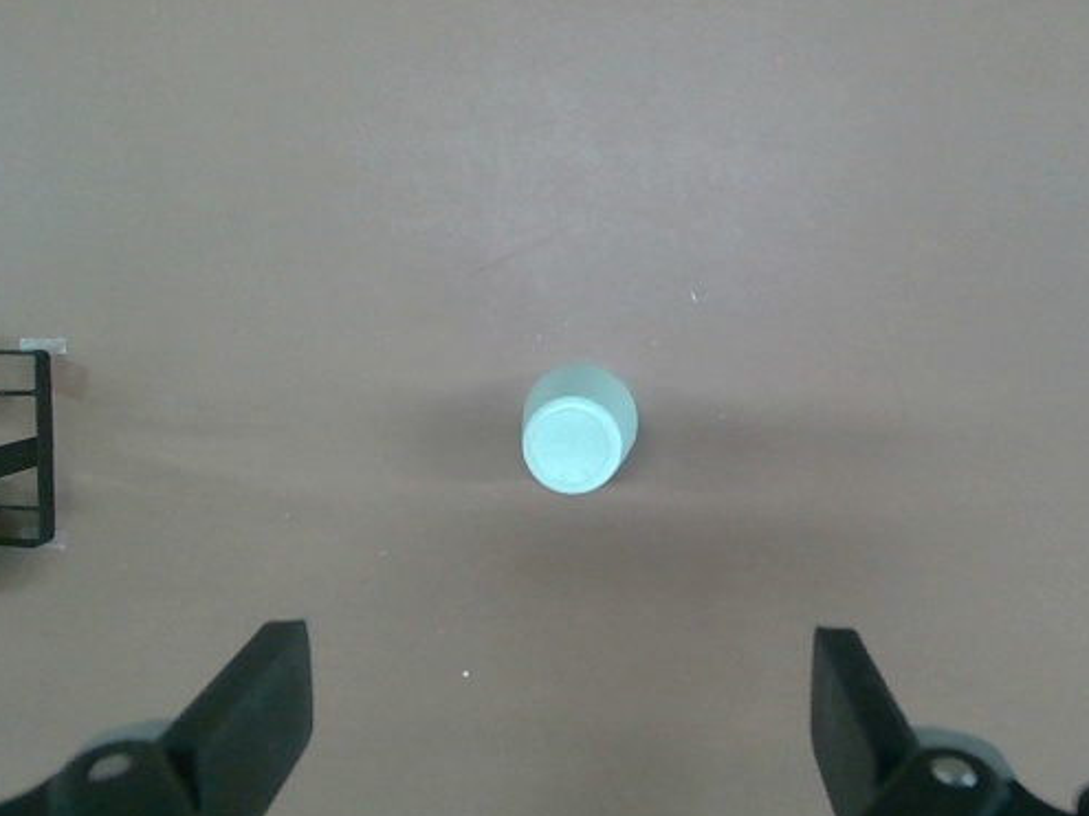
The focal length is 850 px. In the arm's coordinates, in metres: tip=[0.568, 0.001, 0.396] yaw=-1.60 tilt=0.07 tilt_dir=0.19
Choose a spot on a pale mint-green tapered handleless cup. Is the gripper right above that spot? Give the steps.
Pale mint-green tapered handleless cup: at (579, 416)
Where the gripper would land: (610, 414)
Offset right in the image ~ -0.017 m
Offset up in the image ~ 0.000 m
Image right, in the arm's axes = (cos(yaw), sin(yaw)) = (cos(-1.60), sin(-1.60)) = (-0.029, -1.000)
Image up, in the arm's axes = (-sin(yaw), cos(yaw)) = (1.000, -0.029)
Move = offset right * image right + offset up * image up = -0.017 * (-0.029, -1.000) + 0.000 * (1.000, -0.029) = (0.000, 0.017) m
Goal = tip + move = (0.568, 0.001) + (0.000, 0.017) = (0.568, 0.018) m
Length of the move = sqrt(0.000**2 + 0.017**2) = 0.017 m
Lined up (within 0.02 m)? 0.017 < 0.02, so yes
